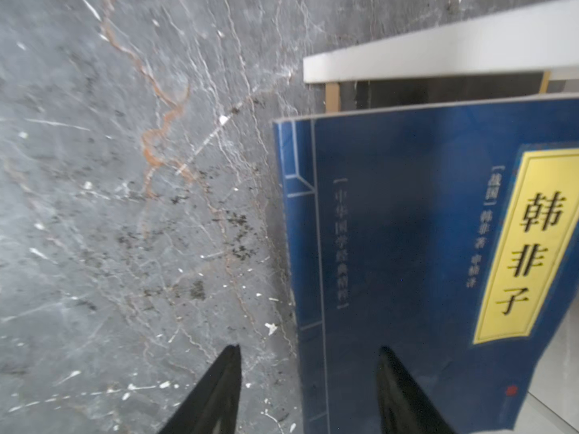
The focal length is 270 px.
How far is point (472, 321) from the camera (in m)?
0.12
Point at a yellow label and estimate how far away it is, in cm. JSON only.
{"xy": [557, 174], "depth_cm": 10.0}
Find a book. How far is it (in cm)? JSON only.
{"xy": [450, 206], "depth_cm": 9.9}
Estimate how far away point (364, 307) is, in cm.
10.8
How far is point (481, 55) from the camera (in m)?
0.07
